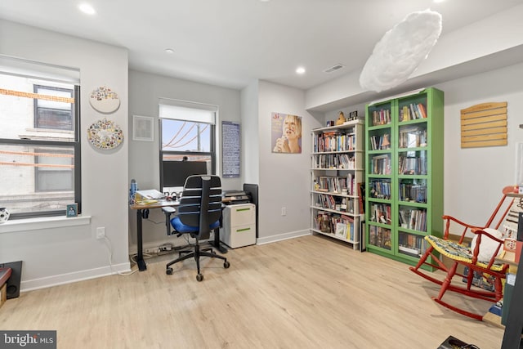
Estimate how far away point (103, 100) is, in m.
2.48
